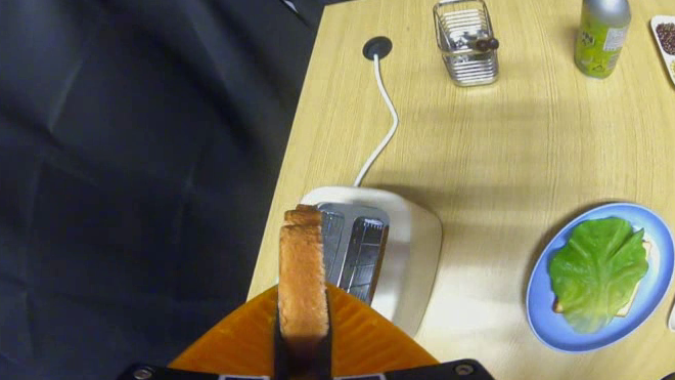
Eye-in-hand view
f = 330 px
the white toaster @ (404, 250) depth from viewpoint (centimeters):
27.4
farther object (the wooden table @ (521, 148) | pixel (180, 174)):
pixel (180, 174)
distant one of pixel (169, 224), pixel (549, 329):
pixel (169, 224)
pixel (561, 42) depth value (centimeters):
37.1
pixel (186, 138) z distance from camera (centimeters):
71.5
